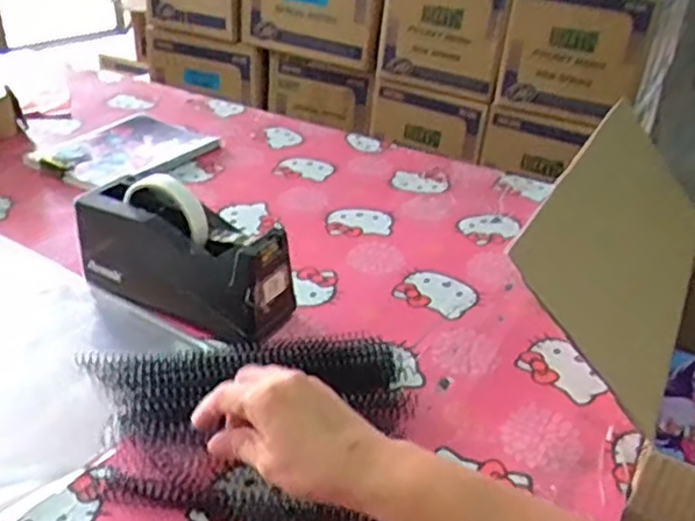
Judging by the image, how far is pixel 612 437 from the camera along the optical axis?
55.7 centimetres

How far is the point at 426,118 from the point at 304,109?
0.408 m

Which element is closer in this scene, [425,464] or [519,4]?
[425,464]

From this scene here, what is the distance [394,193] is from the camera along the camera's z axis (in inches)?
36.95

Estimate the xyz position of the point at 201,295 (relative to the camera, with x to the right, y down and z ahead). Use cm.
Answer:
(-12.9, 3.2, 63.3)

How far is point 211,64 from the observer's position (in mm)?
2126

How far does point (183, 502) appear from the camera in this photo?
475 mm

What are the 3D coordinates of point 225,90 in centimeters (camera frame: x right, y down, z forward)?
(-36.9, -51.4, 214.8)

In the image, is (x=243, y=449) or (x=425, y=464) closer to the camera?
(x=425, y=464)

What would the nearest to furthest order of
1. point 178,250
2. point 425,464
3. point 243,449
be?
point 425,464, point 243,449, point 178,250

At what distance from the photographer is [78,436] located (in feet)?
1.697

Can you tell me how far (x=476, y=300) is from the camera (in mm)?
725

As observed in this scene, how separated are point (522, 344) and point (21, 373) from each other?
0.435 metres

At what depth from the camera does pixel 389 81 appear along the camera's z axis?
5.992 feet

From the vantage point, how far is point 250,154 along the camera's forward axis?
39.76 inches

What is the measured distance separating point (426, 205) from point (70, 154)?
0.469 m

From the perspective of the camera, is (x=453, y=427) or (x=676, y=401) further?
(x=676, y=401)

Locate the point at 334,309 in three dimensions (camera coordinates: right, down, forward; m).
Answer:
(-0.012, 0.048, 0.692)

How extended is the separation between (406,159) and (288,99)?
110.1 cm

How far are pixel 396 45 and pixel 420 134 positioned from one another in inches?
8.94

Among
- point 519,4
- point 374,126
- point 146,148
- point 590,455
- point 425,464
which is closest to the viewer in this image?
point 425,464

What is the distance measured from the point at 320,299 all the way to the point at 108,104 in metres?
0.654

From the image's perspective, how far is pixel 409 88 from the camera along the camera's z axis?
179.4 centimetres
